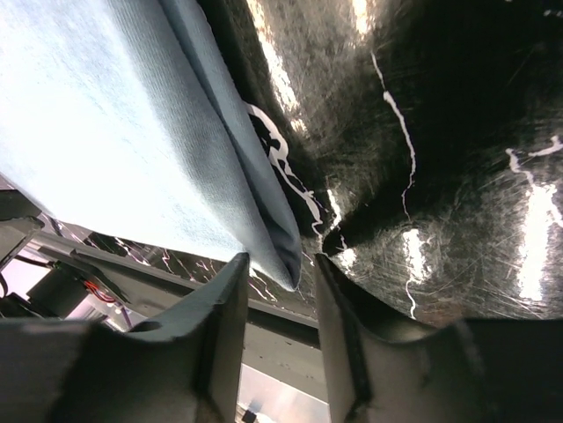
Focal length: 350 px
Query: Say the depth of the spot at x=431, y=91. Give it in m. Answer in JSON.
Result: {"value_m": 0.079}
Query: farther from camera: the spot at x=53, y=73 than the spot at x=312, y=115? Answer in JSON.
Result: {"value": true}
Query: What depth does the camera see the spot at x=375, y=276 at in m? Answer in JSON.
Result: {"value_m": 0.144}
